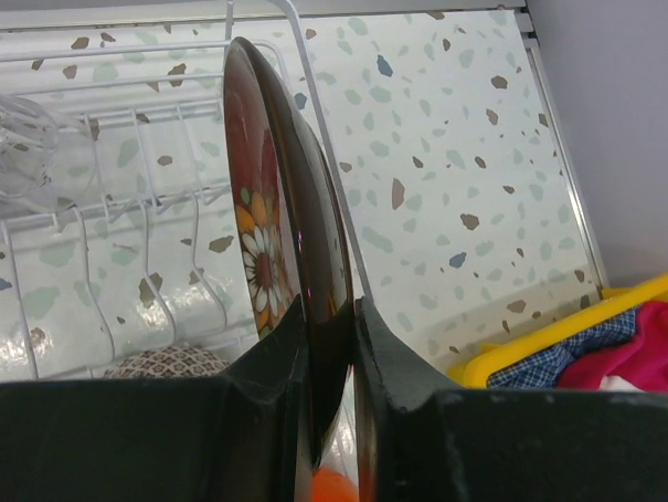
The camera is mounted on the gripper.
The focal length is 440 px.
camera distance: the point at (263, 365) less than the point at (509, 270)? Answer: yep
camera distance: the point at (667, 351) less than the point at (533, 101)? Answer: yep
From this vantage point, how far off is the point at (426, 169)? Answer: ~38.6cm
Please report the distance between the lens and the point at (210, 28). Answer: ~34.6cm
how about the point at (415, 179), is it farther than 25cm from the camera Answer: yep
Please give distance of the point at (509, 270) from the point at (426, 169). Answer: ~12.0cm
